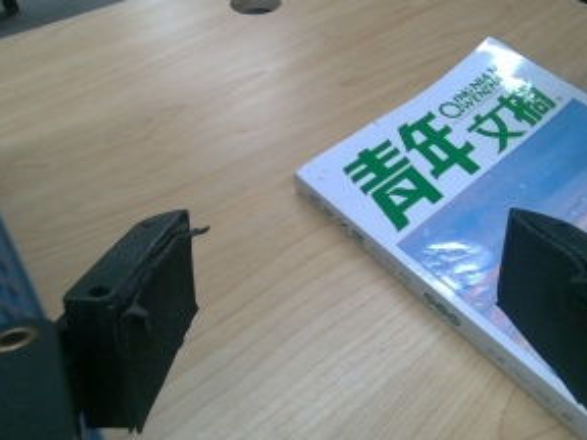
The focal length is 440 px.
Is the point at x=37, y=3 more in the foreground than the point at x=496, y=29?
Nope
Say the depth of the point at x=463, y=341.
20.6 centimetres
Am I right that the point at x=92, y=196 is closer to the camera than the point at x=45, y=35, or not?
Yep
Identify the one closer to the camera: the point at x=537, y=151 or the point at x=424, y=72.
The point at x=537, y=151
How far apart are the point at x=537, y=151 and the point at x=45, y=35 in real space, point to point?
40.5 centimetres
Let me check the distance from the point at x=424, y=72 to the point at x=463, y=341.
22.4 centimetres
